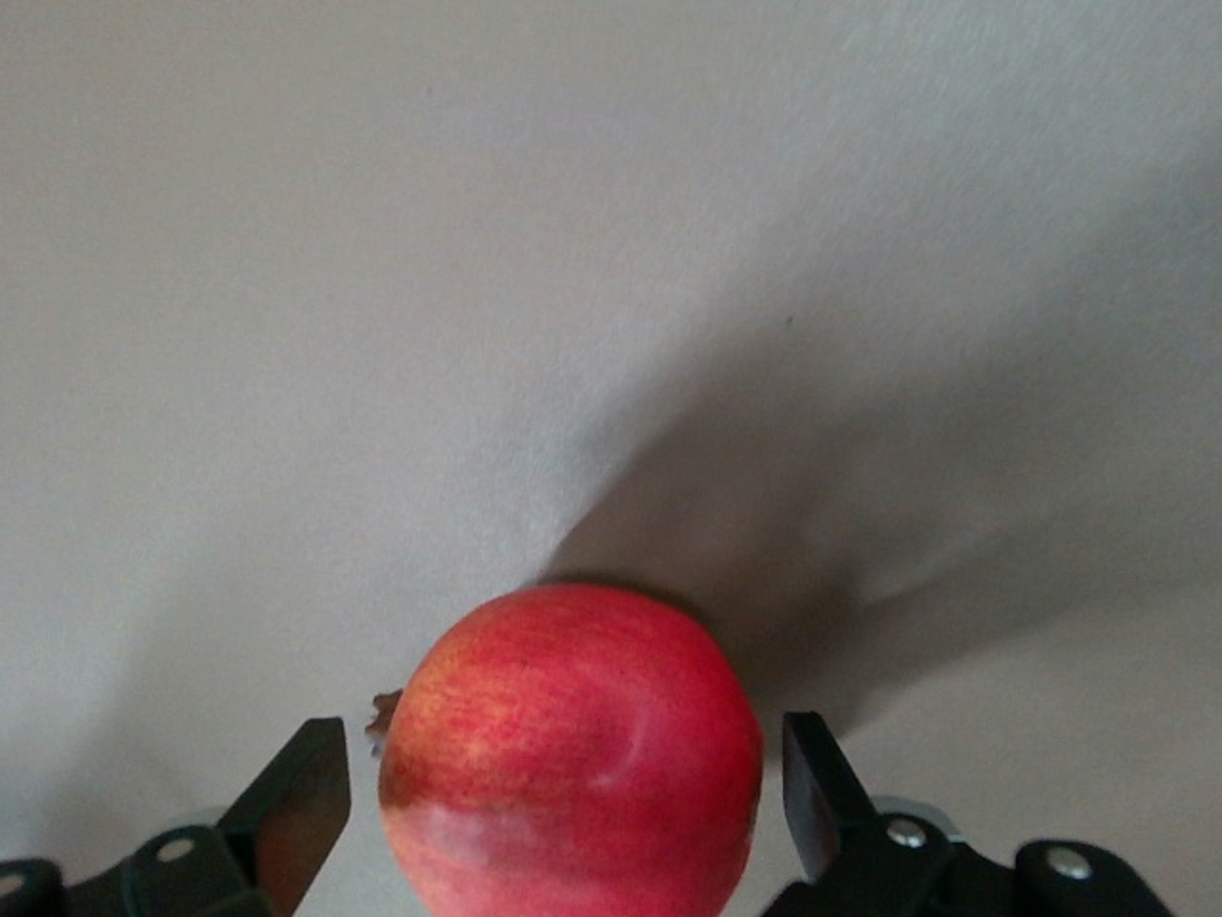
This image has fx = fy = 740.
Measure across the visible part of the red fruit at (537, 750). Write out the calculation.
Real span ~ 7.3 cm
Endpoints: (384, 750), (760, 750)
Apparent span = 760 - 384 = 376 px
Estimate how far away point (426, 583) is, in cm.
20.0
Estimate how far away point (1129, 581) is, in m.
0.141
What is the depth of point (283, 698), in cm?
23.2
